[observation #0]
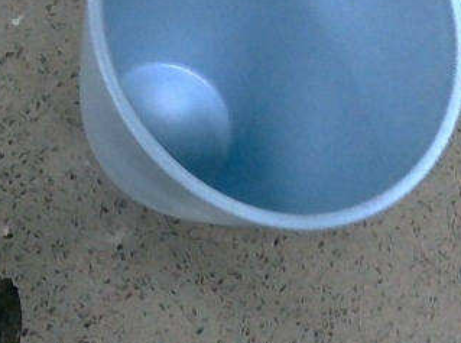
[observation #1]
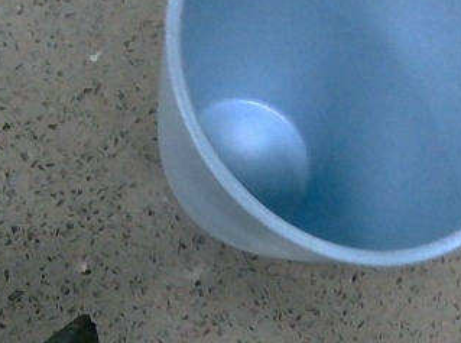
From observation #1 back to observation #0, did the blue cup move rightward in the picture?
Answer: no
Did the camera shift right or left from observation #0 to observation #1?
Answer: left
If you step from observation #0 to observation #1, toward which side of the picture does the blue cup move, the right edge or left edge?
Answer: right edge
